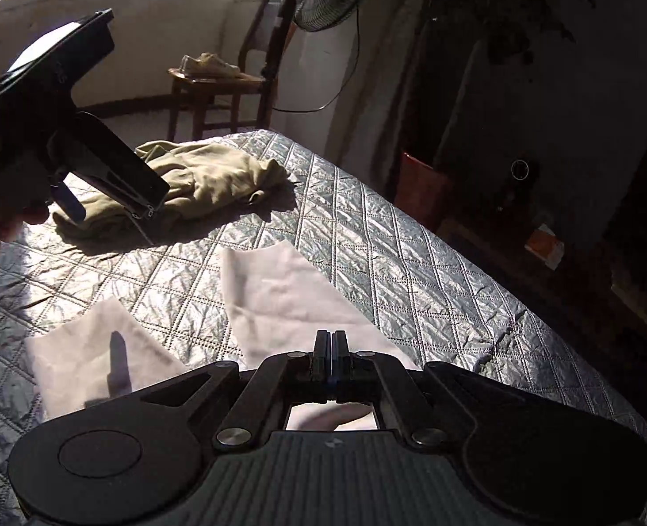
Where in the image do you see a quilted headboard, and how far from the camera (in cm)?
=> I can't answer that: there isn't a quilted headboard in the photo.
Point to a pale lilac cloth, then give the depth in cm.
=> [286, 293], 36cm
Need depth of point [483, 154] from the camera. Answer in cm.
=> 100cm.
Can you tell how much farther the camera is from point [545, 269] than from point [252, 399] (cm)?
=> 77cm.
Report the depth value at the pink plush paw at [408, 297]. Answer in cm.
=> This image doesn't seem to have a pink plush paw in it.
